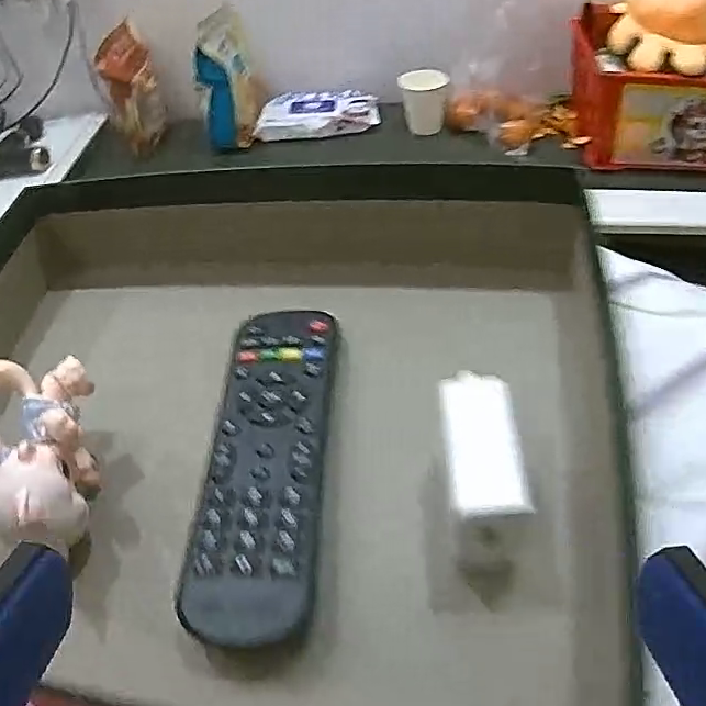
1. To make space for a caption beside the black remote at (255, 527), away from the white charger block at (486, 478), should the image be padded on the left or right edge?
A: left B: right
A
2. For the slowest grab of the white charger block at (486, 478), should the gripper parked at the left or right edge of the picture be used?
A: right B: left
B
